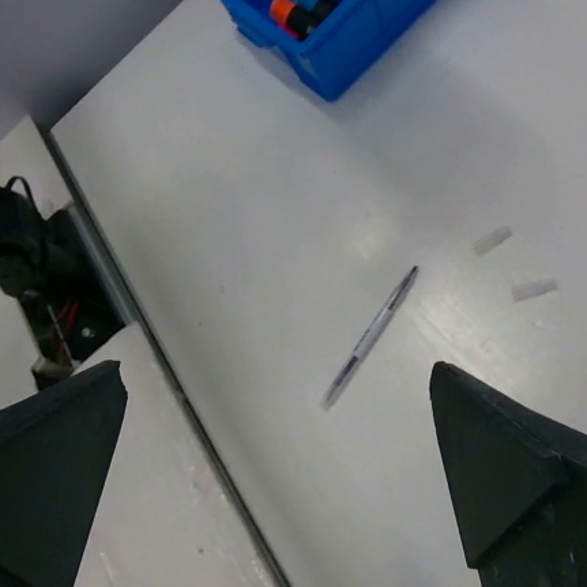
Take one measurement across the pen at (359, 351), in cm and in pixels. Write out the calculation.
Actual size: about 14.3 cm
Edge pixels: (323, 405), (417, 268)
Apparent size = sqrt((417 - 323)^2 + (405 - 268)^2) = 166 px
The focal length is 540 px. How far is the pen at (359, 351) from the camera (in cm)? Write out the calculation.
Distance from the camera = focal length * actual size / apparent size = 540 * 14.3 / 166 = 46.5 cm
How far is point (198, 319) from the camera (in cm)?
53.9
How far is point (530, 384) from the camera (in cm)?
39.9
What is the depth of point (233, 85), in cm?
61.7
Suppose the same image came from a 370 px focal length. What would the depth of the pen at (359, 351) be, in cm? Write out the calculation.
Distance from the camera = focal length * actual size / apparent size = 370 * 14.3 / 166 = 31.9 cm
